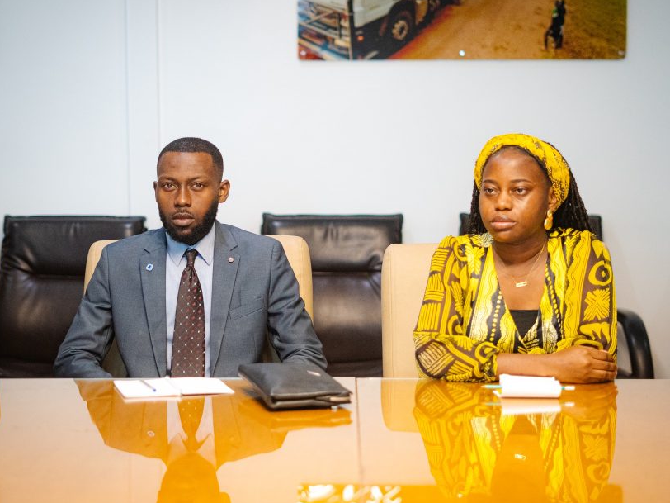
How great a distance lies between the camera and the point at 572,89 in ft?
12.6

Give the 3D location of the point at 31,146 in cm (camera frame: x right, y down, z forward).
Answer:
(-145, -50, 395)

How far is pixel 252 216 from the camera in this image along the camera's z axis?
12.8ft

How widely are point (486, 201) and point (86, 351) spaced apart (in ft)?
4.01

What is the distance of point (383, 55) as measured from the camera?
3833 mm

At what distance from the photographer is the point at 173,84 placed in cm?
390

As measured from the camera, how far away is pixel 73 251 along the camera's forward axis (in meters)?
3.47

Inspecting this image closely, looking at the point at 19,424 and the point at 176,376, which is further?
the point at 176,376

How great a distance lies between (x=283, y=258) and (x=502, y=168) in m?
0.72

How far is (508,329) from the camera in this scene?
6.93ft

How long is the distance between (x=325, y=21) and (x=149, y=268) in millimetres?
1862

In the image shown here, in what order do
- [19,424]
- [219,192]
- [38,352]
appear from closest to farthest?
[19,424]
[219,192]
[38,352]

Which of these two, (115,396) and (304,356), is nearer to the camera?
(115,396)

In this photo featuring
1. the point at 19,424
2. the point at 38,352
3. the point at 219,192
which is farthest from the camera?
the point at 38,352

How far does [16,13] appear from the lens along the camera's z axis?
12.9 ft

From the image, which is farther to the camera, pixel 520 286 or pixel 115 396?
pixel 520 286

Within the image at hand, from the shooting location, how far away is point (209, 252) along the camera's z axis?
251 centimetres

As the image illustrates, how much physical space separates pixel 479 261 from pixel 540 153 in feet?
1.15

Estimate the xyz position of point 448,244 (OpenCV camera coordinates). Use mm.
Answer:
(321, -21, 2286)

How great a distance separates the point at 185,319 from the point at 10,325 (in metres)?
1.44

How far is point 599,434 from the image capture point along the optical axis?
138 cm

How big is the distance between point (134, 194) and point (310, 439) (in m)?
2.75

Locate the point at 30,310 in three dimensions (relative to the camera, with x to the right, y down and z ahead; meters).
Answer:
(-1.29, 0.25, 3.50)
